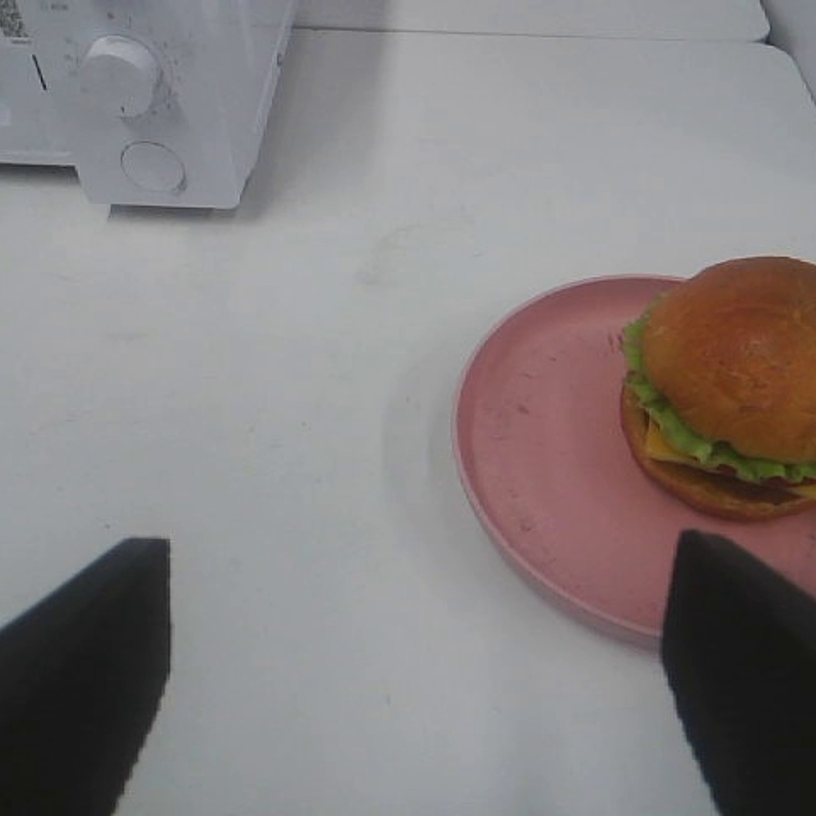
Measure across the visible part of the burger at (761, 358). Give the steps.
Actual span ≈ 11.6 cm
Opposite edges: (761, 257), (761, 519)
Span in the image = 519 − 257 = 262 px
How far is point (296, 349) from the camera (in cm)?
47.0
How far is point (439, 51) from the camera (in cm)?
66.5
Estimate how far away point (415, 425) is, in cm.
43.8
